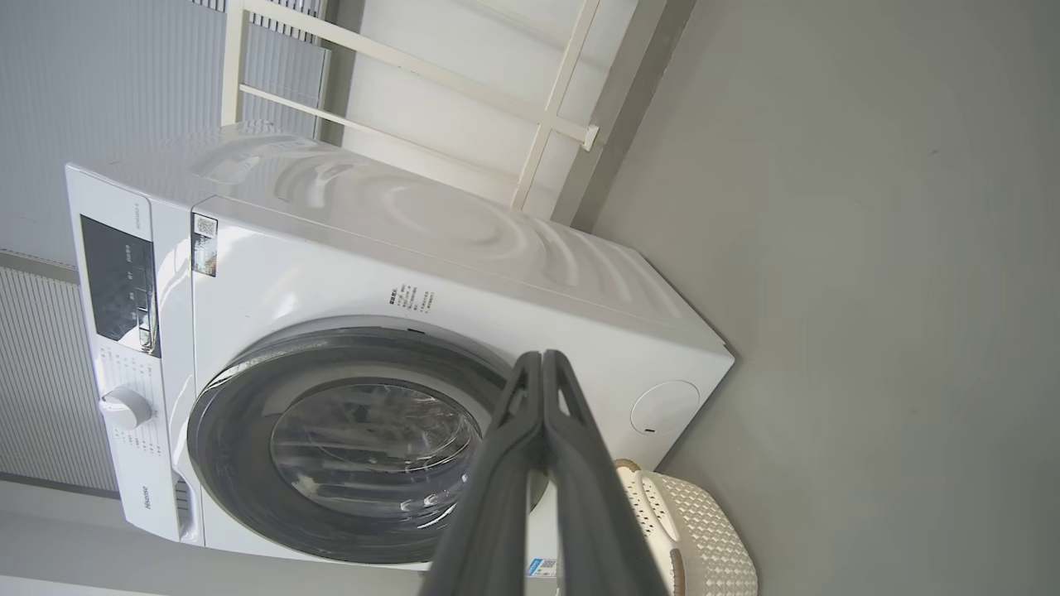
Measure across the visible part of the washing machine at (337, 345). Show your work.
Actual size ≈ 73.6 cm
Opposite edges: (87, 325), (721, 377)
Size in pixels = sqrt((721 - 87)^2 + (377 - 325)^2) = 636 px
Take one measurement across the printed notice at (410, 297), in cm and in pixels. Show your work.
Actual size ≈ 4.2 cm
Opposite edges: (392, 291), (431, 304)
Size in pixels = sqrt((431 - 392)^2 + (304 - 291)^2) = 41 px
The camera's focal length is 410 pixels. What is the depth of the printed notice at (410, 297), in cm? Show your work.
Depth = focal length * actual size / size in pixels = 410 * 4.2 / 41 = 42.0 cm
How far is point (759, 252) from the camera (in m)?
0.595
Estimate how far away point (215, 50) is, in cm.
96.3
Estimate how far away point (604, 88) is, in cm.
115.0
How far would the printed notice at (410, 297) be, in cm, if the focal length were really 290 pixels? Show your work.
Depth = focal length * actual size / size in pixels = 290 * 4.2 / 41 = 29.7 cm
